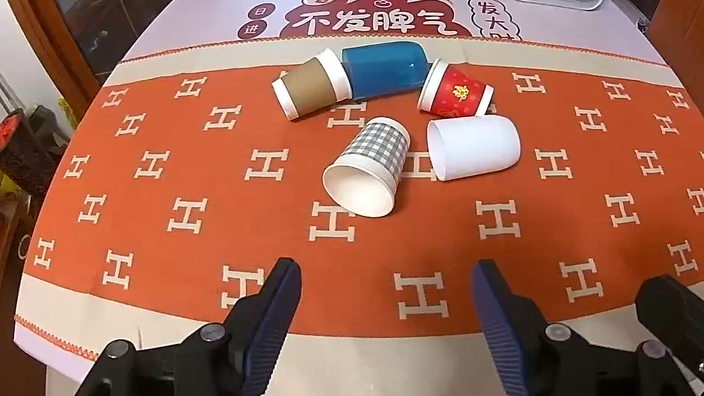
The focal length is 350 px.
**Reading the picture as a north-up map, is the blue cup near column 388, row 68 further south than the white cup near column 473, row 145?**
no

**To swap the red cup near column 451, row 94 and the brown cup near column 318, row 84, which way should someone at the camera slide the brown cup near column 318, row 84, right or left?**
right

